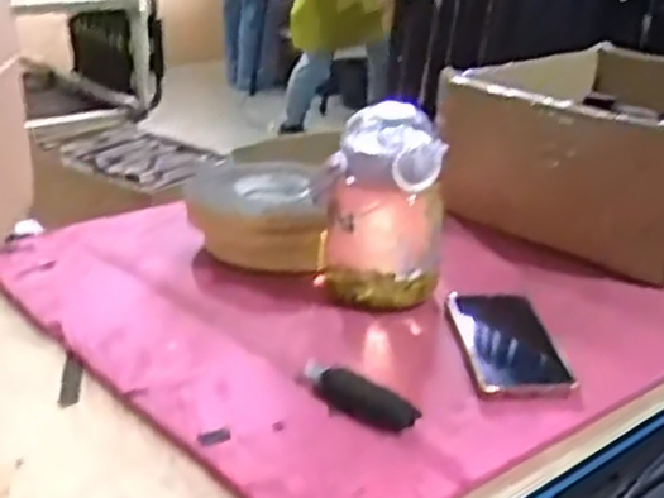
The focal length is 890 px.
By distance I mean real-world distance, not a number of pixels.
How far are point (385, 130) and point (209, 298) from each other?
222mm

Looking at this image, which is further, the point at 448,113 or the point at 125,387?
the point at 448,113

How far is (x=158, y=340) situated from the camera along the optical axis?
0.762 m

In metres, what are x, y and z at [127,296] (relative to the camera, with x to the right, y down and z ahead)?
(-0.188, 0.044, 0.829)

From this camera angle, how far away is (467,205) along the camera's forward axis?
1025 millimetres

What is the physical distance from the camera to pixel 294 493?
0.583 m

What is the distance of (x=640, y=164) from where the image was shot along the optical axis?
0.820 m

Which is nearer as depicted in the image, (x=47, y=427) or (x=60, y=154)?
(x=47, y=427)

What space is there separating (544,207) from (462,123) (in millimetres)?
136

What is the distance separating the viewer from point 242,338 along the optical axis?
2.504ft

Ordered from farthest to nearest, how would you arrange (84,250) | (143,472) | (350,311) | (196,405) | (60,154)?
(60,154) → (84,250) → (350,311) → (196,405) → (143,472)

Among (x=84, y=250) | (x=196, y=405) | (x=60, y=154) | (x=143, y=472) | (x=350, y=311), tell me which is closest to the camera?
(x=143, y=472)

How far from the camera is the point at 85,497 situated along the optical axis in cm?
59.1

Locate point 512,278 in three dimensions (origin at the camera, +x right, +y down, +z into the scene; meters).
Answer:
(0.184, 0.030, 0.903)

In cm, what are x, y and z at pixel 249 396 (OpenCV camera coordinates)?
(-6.3, 11.3, 68.8)

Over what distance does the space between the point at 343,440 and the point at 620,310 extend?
0.323 metres

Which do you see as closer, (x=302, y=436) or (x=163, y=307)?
(x=302, y=436)

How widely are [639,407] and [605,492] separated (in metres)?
0.069

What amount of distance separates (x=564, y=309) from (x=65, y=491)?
0.472m

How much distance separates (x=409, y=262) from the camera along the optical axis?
0.805 metres

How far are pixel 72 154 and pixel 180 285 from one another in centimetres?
158.4

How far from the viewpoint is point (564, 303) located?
841mm

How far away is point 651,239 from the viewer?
2.820 feet
